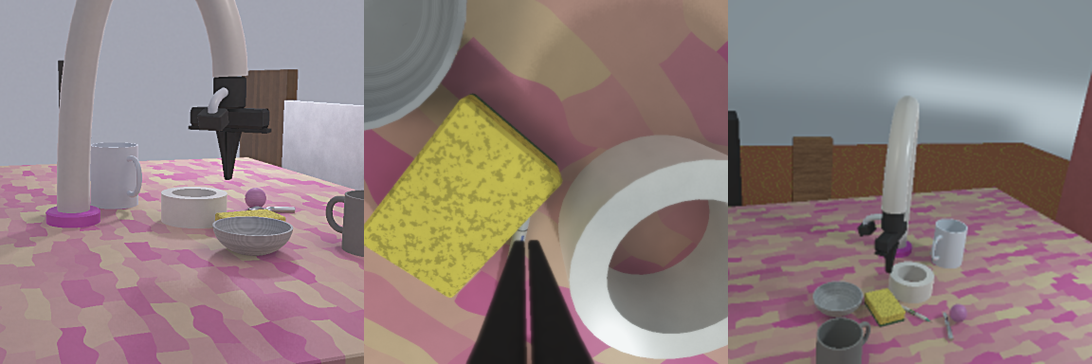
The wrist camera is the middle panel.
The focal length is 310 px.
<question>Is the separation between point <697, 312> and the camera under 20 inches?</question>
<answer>Yes</answer>
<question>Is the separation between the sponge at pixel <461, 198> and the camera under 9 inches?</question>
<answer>Yes</answer>
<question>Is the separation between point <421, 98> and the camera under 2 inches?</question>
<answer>No</answer>
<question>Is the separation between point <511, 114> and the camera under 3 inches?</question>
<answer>No</answer>
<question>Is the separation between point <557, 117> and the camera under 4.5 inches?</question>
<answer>No</answer>
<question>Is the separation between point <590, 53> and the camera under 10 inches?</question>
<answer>Yes</answer>
